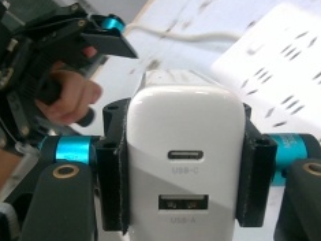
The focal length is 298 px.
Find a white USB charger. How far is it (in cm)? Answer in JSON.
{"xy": [186, 174], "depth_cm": 9.1}
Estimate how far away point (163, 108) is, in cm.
8.5
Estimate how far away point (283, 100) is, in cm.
20.7
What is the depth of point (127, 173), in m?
0.091
